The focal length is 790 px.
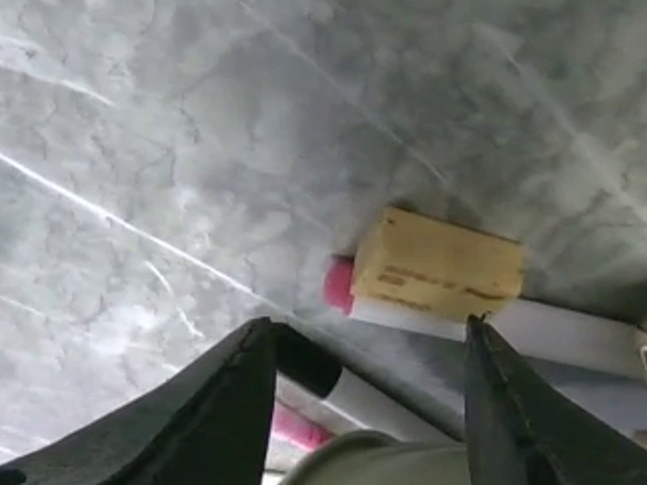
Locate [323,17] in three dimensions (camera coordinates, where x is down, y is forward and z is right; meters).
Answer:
(-0.035, 0.123, 0.000)

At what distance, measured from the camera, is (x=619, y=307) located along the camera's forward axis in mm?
186

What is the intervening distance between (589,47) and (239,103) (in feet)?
0.206

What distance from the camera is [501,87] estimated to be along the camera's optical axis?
129 mm

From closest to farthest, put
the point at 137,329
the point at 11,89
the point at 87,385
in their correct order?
the point at 11,89, the point at 137,329, the point at 87,385

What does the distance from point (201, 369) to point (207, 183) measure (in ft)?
0.213

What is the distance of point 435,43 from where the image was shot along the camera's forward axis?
124mm

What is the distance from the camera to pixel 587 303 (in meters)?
0.187

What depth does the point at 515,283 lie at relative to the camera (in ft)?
0.542

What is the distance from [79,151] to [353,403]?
0.123 metres

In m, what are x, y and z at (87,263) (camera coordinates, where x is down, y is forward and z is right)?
(0.005, 0.215, -0.062)

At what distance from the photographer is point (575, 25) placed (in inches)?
4.52

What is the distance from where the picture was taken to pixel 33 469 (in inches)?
3.14

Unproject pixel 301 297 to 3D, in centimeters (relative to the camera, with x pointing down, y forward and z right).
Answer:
(1.5, 21.2, -0.6)

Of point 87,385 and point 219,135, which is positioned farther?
point 87,385

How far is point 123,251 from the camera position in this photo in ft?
0.674

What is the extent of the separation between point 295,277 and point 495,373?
0.324 ft

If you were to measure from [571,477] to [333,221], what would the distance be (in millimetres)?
110

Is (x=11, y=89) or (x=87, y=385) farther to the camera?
(x=87, y=385)

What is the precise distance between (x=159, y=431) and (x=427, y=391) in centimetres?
17.6

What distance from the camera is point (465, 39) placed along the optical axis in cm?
12.2

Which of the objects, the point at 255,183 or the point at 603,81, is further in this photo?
the point at 255,183

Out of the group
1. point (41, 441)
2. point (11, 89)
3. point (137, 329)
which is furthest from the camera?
point (41, 441)
